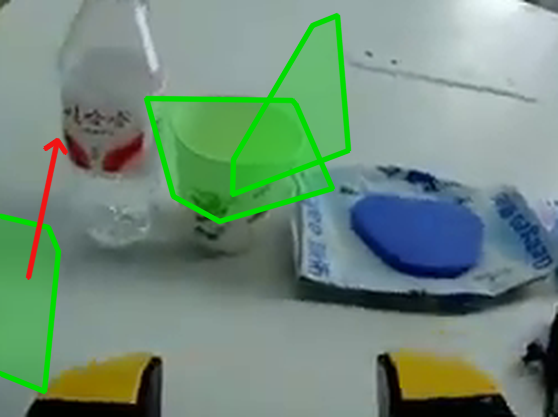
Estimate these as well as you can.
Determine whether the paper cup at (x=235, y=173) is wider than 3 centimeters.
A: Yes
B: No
A
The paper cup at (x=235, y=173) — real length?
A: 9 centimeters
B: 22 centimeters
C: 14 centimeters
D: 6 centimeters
A
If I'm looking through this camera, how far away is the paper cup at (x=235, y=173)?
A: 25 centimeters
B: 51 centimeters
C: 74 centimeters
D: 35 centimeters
A
